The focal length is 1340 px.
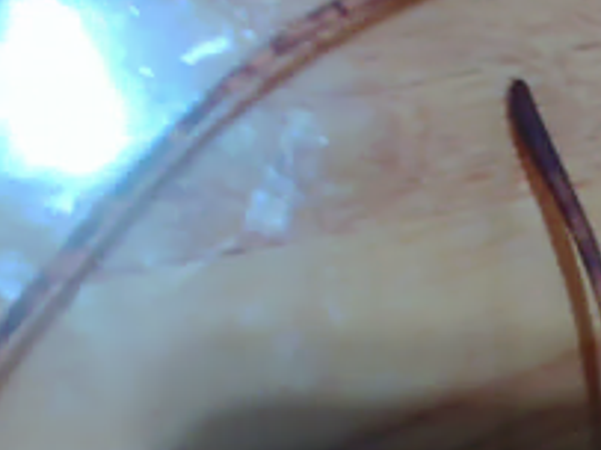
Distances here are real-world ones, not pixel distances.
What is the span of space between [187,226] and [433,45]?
0.053 metres

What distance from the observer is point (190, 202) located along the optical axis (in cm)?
23.1

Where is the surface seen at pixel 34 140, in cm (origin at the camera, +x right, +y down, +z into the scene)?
(-4.4, -1.4, 22.8)

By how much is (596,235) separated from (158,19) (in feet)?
0.281

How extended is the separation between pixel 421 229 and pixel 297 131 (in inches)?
1.09

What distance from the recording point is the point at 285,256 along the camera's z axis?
23.2 centimetres

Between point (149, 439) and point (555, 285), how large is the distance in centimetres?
7.6

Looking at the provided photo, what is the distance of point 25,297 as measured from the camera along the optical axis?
0.745 feet

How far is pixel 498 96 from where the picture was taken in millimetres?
237

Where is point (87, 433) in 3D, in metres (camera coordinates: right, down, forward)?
(-0.036, 0.035, 0.228)

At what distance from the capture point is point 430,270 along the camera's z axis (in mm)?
235

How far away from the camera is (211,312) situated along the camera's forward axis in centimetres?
23.0

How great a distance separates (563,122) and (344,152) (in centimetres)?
4.0

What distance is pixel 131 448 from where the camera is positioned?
228 mm

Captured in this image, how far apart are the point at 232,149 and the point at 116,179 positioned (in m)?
0.020

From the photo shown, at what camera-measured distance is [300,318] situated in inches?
9.13

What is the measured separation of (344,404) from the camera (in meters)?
0.232

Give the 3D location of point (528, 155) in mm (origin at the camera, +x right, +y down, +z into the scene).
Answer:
(41, -12, 237)
